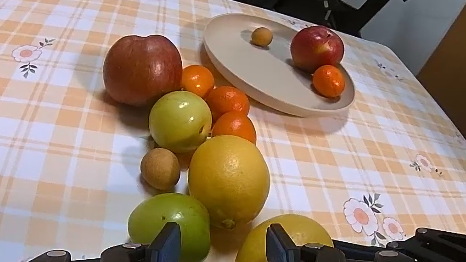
Prompt: Would nudging the camera leftward bring the red apple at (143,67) closer to the middle of the view?
Response: yes

Prompt: Which side edge of the image is the red apple not close to, right or left?
Response: right

